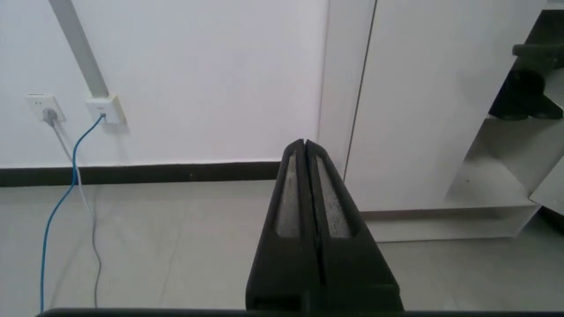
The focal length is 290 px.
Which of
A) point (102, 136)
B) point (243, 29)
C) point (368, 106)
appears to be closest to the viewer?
point (368, 106)

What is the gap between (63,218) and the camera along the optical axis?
0.688m

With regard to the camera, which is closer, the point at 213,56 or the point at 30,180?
the point at 213,56

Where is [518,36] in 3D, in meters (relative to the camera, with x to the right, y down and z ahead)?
(0.306, -0.162, 0.363)

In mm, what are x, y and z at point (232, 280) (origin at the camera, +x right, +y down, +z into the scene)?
(-97, 240, 584)

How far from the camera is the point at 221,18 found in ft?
1.782

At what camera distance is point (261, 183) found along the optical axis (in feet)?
2.533

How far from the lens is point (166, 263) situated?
609 millimetres

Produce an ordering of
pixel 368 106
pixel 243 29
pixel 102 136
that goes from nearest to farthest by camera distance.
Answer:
pixel 368 106
pixel 243 29
pixel 102 136

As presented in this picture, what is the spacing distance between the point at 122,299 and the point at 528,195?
2.758ft

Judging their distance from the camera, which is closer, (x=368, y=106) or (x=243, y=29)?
(x=368, y=106)

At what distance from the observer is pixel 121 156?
2.337ft

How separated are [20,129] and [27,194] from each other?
0.186 meters

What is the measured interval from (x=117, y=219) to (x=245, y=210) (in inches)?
12.02

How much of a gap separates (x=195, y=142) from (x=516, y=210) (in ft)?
2.490

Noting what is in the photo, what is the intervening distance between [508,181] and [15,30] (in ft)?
3.408

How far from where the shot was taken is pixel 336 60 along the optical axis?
37.9 centimetres

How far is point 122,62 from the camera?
58.0 cm

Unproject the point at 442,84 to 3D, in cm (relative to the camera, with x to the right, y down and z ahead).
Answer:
(22.8, -11.0, 39.9)

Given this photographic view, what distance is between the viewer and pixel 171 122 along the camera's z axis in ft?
2.183

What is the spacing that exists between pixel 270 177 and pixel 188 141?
0.755 feet

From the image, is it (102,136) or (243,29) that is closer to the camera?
(243,29)

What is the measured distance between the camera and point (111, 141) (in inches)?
26.97
